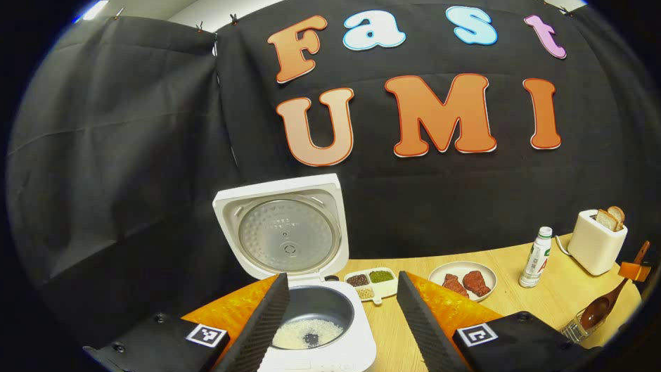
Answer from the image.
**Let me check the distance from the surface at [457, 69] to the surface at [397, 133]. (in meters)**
0.338 m

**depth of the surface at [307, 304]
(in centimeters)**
47.1 cm

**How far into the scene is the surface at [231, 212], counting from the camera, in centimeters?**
40.4 cm

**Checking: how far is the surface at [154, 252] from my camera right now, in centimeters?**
55.7 cm

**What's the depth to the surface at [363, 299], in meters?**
0.559 m

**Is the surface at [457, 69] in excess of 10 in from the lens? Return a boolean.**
true

